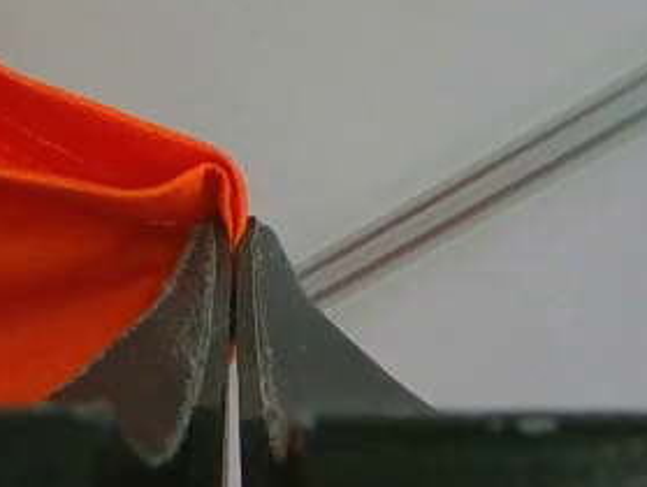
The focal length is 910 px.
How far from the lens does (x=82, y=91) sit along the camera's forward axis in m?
0.60

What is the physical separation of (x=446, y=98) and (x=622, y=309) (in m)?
0.20

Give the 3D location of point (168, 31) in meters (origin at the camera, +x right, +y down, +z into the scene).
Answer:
(-0.103, -0.140, 0.582)

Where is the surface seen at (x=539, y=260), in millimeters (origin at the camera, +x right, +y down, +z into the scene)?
(156, 10, 684)

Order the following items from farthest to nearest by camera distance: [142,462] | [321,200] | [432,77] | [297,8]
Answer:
[321,200]
[432,77]
[297,8]
[142,462]

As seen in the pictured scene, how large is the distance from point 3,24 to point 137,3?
89 mm

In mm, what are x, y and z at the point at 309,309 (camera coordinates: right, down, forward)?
(-2, 7, 108)

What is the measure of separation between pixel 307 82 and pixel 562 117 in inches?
7.23

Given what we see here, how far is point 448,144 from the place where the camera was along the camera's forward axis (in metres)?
0.66

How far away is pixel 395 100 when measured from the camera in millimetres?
635

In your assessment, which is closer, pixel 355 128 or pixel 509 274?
pixel 355 128

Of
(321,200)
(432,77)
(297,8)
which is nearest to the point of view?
(297,8)

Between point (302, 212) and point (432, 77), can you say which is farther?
point (302, 212)

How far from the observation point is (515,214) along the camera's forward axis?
676 millimetres

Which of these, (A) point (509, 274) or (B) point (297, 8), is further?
(A) point (509, 274)

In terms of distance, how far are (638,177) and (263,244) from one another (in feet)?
1.89

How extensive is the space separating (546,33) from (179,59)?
248 millimetres

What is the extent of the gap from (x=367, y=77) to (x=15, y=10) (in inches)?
9.45

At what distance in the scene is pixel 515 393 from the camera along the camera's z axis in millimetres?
718

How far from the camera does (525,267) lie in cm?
68.7

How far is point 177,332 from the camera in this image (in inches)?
3.86

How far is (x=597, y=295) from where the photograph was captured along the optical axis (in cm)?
68.7

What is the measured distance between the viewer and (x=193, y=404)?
0.08m
